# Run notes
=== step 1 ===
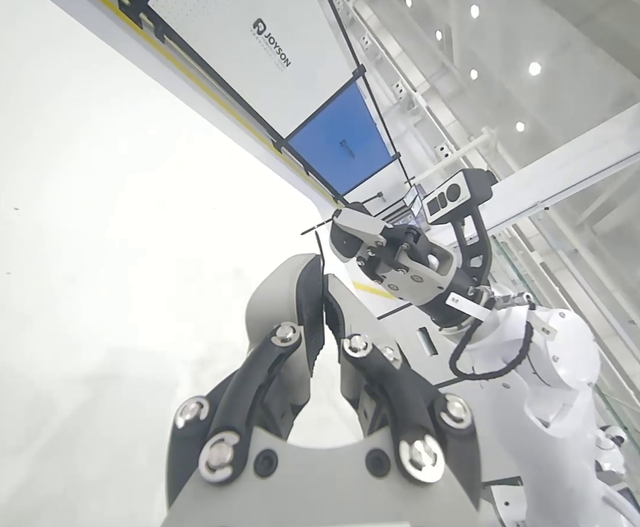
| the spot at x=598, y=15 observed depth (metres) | 2.2 |
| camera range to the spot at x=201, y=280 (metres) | 0.3 |
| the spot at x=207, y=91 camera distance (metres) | 1.8 |
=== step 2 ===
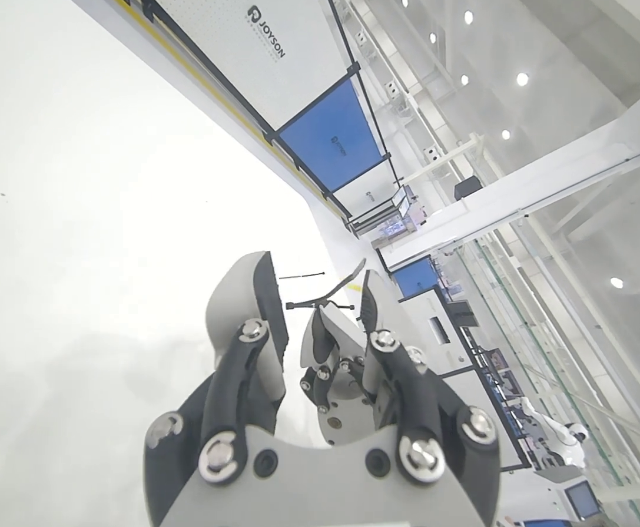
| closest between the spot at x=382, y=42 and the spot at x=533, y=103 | spot at x=533, y=103 |
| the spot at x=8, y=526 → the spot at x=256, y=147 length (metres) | 2.4 |
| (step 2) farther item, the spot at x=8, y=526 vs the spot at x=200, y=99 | spot at x=200, y=99 |
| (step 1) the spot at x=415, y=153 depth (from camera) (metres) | 4.1 |
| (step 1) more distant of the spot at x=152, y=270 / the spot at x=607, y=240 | spot at x=607, y=240 |
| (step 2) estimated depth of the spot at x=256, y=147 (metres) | 2.2 |
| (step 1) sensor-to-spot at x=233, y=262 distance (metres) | 0.3 |
